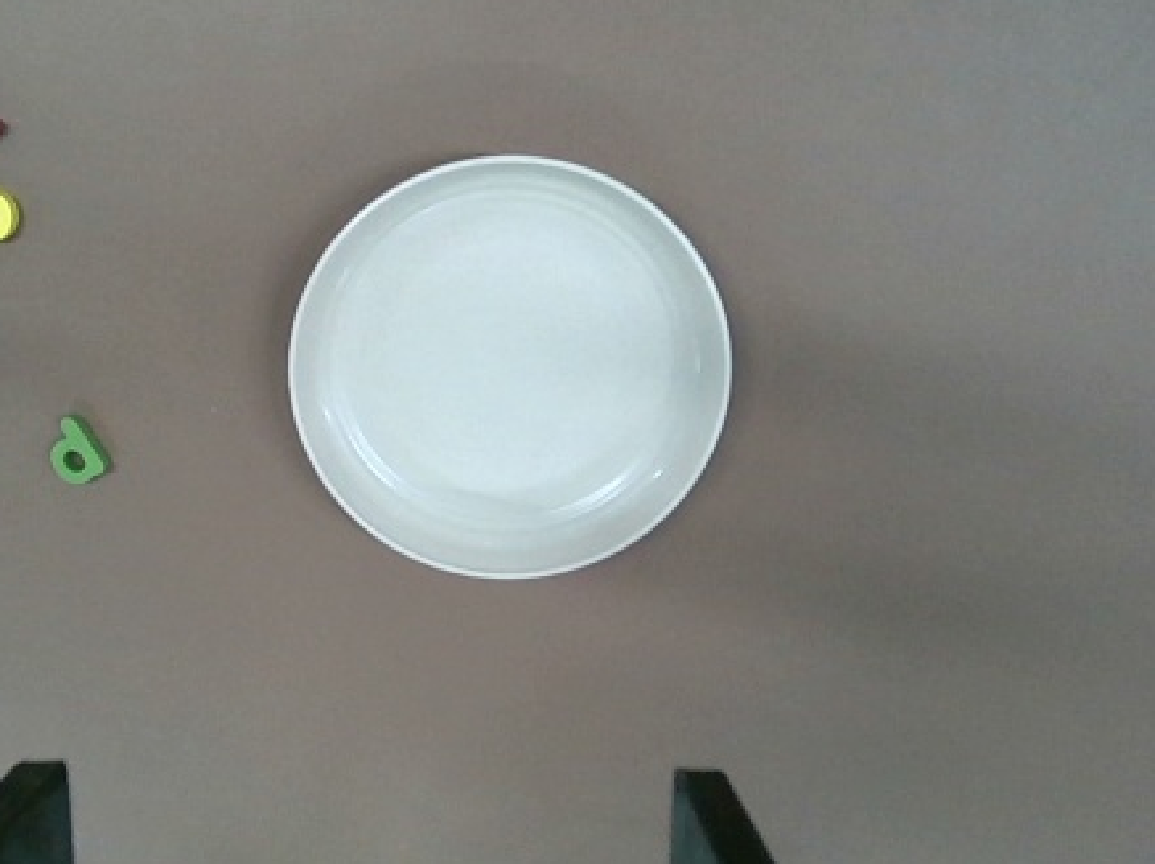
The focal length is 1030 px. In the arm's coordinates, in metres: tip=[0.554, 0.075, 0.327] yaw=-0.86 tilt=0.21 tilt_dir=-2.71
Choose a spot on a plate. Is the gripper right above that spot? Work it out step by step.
Plate: pixel (508, 347)
Going straight down, the gripper lands at: (457, 329)
Offset right in the image ≈ 0.024 m
Offset up in the image ≈ -0.009 m
Image right, in the arm's axes = (cos(yaw), sin(yaw)) = (cos(-0.86), sin(-0.86)) = (0.652, -0.758)
Image up, in the arm's axes = (-sin(yaw), cos(yaw)) = (0.758, 0.652)
Move = offset right * image right + offset up * image up = 0.024 * (0.652, -0.758) + (-0.009) * (0.758, 0.652) = (0.009, -0.024) m
Goal = tip + move = (0.554, 0.075) + (0.009, -0.024) = (0.563, 0.051) m
Distance to move = sqrt(0.009^2 + (-0.024)^2) = 0.026 m
Lined up (within 0.02 m)? 0.026 >= 0.02, so no
